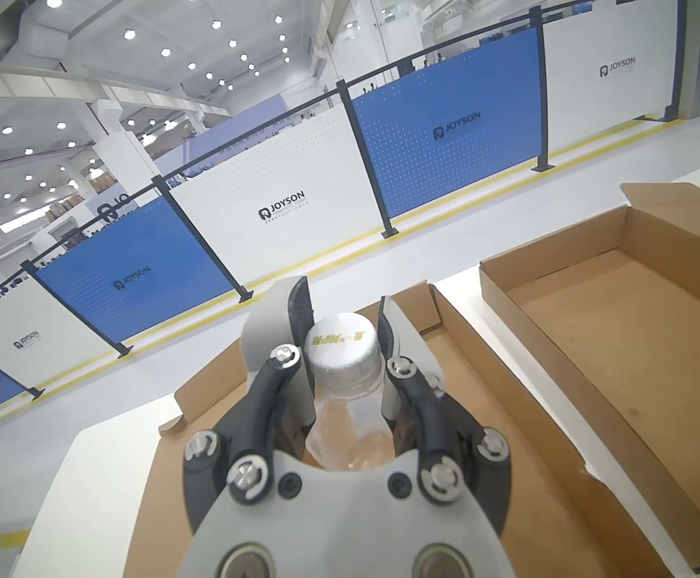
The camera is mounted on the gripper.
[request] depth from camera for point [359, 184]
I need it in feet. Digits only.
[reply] 7.0
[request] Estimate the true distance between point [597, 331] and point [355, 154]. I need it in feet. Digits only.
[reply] 6.8
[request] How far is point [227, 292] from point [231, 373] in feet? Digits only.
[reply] 8.0
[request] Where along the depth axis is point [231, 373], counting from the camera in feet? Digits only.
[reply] 1.2
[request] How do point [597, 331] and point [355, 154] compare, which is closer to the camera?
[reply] point [597, 331]
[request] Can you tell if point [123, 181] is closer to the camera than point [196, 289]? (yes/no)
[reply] no
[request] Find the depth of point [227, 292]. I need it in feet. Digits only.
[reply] 8.4
